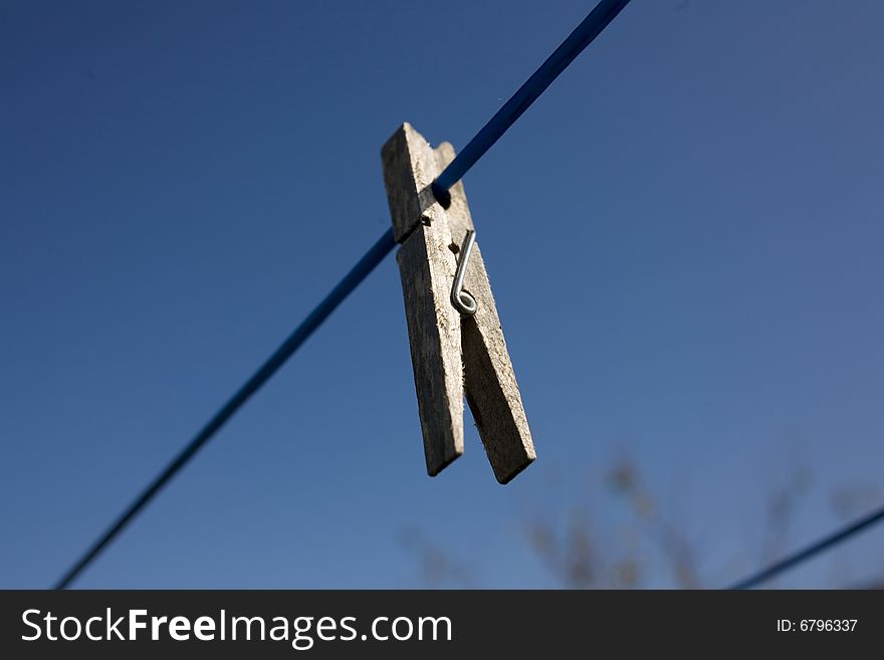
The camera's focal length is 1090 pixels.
<question>Is the wooden clothespin @ column 451, row 313 farther from the camera than the blue wire @ column 244, row 394, or is it the other way around?</question>
<answer>The blue wire.</answer>
<question>What's the end-to-end length of the wooden clothespin @ column 451, row 313?</question>
<answer>Around 70 mm.</answer>
<question>How far from the camera would you say the clothespin's metal spring is?</question>
<answer>Around 209 mm.</answer>
<question>Not the length, the width: how wide is the blue wire @ column 244, row 394?</question>
<answer>Around 3 mm.</answer>
